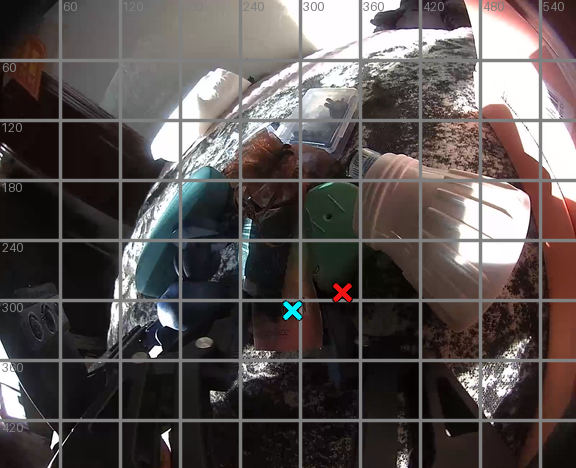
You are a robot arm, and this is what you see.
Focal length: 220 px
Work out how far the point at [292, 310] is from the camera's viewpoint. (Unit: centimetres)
About 11.0 cm.

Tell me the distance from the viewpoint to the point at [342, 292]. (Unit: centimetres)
About 12.2 cm from the camera.

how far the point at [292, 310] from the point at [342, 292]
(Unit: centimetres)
It comes to 3.3 cm.

